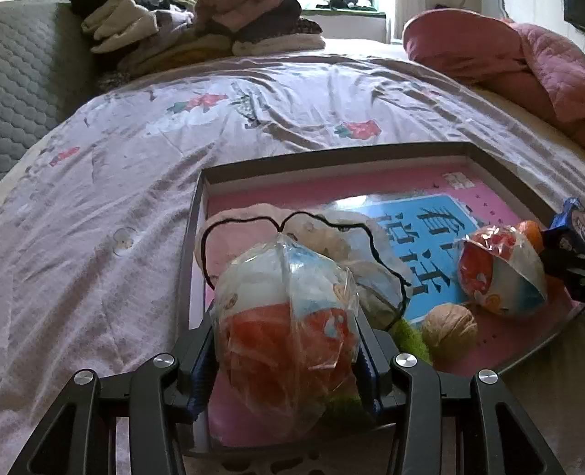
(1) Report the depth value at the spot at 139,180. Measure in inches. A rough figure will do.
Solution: That's 11in.
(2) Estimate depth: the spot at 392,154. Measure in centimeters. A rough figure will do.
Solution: The camera is 27cm from the spot at 392,154.
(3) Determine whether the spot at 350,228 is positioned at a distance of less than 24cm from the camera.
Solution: Yes.
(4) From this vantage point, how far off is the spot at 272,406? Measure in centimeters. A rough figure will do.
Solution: Estimated at 8cm.
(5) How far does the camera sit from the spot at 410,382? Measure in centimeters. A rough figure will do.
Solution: It's about 7cm away.
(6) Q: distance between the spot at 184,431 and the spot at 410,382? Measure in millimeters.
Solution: It's about 90mm.
